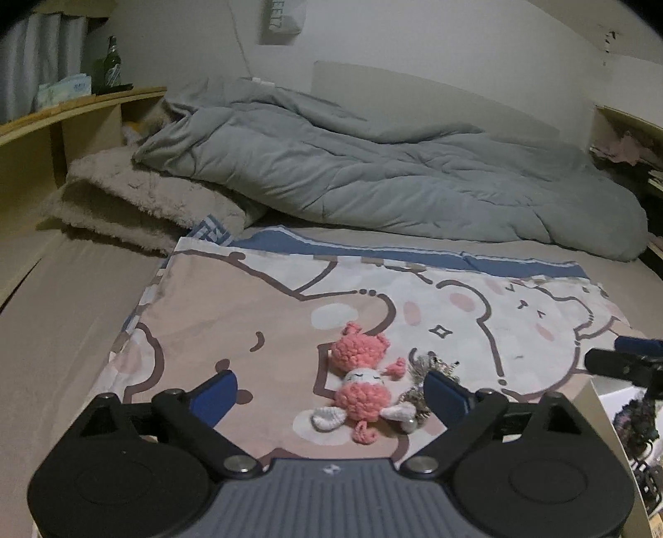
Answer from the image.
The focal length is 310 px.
Say which is nearer to the lens: the surface at (x=144, y=302) or the surface at (x=183, y=112).
the surface at (x=144, y=302)

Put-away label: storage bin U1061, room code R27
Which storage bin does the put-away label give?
Bin U1061

Can you tell if the rumpled grey duvet at (x=394, y=182) is closer to the camera than the folded fuzzy beige blanket at (x=137, y=207)?
nope

Can you estimate how far the surface at (x=183, y=112) is from the bear-print blanket at (x=257, y=323)?
431 mm

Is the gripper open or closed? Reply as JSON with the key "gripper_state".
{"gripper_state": "open"}

How long would a straight line from the rumpled grey duvet at (x=394, y=182) to the folded fuzzy beige blanket at (x=137, y=207) be?
554 mm

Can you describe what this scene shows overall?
A gripper is facing a bed with a cartoon-print blanket spread across it and a small pink and white crocheted toy lying on top. A rumpled grey duvet and a fuzzy beige folded blanket are piled towards the back. Wooden shelving stands on both sides of the bed, with a green bottle on the left.

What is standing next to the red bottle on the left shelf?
The bottle is green, not red, and a pale box-like packet is next to it.

